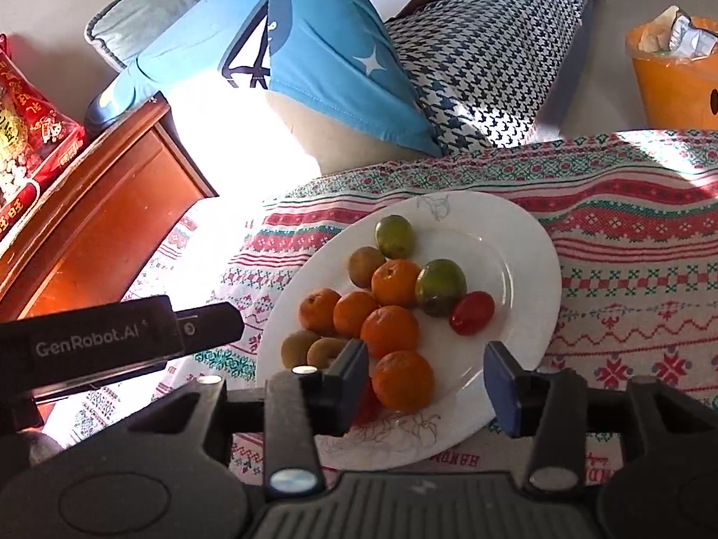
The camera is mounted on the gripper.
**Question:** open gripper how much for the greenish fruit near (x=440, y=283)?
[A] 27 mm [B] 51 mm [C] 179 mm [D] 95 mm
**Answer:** A

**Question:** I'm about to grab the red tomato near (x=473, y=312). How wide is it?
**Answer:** 19 mm

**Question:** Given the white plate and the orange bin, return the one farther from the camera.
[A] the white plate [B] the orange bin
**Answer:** B

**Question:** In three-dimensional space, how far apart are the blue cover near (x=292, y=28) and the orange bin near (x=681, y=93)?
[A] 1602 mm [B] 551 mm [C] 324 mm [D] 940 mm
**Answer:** B

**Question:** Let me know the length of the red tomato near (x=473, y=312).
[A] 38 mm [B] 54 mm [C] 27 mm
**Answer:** C

